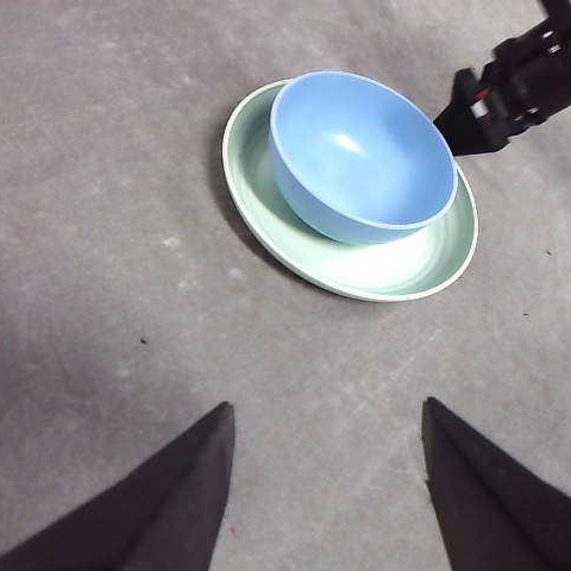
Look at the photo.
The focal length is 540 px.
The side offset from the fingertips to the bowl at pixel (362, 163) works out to 24 mm to the right.
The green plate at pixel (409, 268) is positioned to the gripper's right.
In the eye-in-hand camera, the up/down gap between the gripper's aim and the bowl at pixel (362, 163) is 13 mm up.
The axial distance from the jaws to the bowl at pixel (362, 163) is 325 mm.
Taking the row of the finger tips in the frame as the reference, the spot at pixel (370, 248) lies above it.
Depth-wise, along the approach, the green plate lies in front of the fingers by 273 mm.
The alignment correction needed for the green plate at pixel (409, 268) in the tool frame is 58 mm to the right and 56 mm down.
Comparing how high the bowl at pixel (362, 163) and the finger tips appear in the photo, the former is higher.
